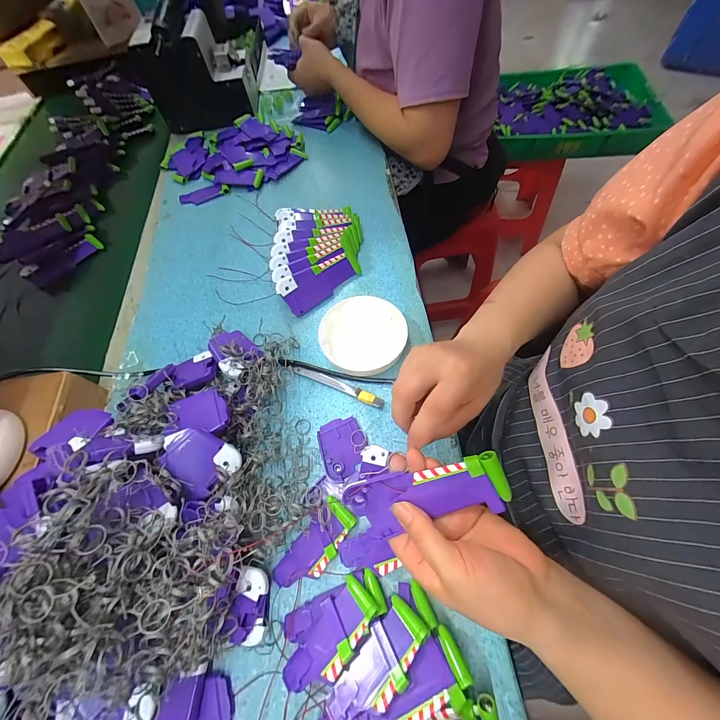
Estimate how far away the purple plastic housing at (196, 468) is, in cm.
30.3
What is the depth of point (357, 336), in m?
0.387
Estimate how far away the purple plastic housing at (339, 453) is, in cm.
34.6
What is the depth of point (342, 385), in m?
0.372
